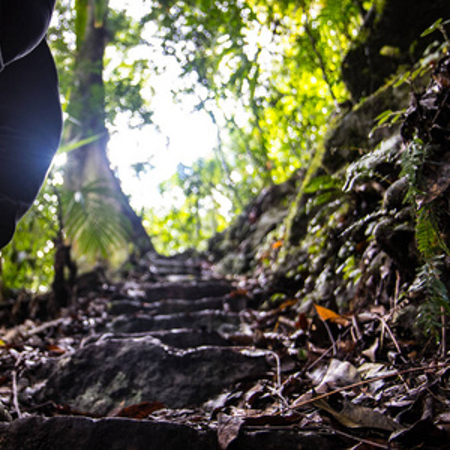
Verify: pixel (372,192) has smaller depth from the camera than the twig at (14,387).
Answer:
No
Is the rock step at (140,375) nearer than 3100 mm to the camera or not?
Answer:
Yes
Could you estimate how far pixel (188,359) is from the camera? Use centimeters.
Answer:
132.1 cm
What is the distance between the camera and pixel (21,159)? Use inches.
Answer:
42.7 in
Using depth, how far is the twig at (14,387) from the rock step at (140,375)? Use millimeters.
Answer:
281 mm
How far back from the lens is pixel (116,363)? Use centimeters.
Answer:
135.3 cm
